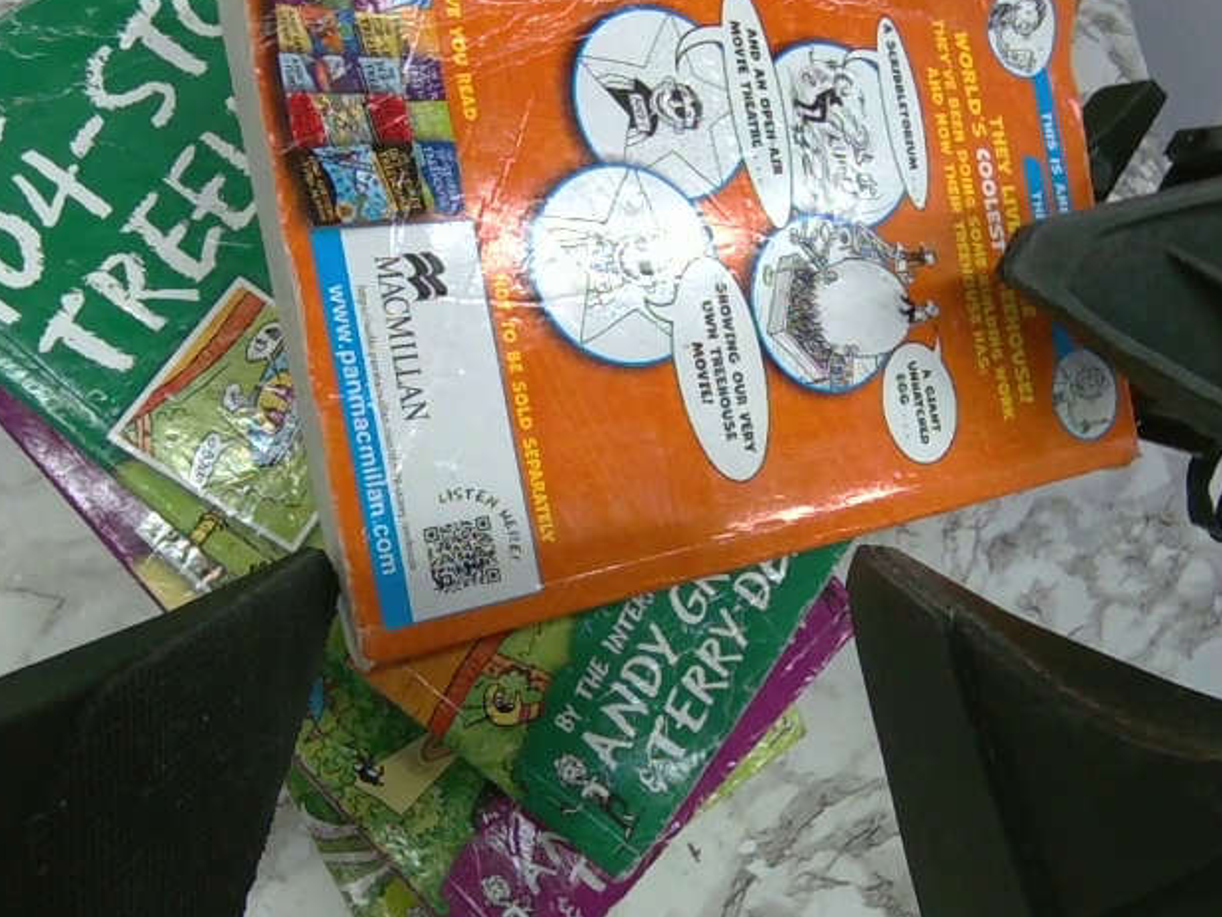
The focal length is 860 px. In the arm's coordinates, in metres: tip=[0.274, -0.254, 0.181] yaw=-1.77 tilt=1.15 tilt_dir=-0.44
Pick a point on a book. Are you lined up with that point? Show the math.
Book: at (674, 359)
Where the gripper would land if lowered straight down: (569, 568)
Offset right in the image ≈ 0.017 m
Offset up in the image ≈ 0.040 m
Image right, in the arm's axes = (cos(yaw), sin(yaw)) = (cos(-1.77), sin(-1.77)) = (-0.198, -0.980)
Image up, in the arm's axes = (-sin(yaw), cos(yaw)) = (0.980, -0.198)
Move = offset right × image right + offset up × image up = 0.017 × (-0.198, -0.980) + 0.040 × (0.980, -0.198) = (0.036, -0.025) m
Goal = tip + move = (0.274, -0.254) + (0.036, -0.025) = (0.310, -0.279) m
Length of the move = √(0.036² + (-0.025)²) = 0.044 m
Lined up (within 0.02 m)? 0.044 ≥ 0.02, so no
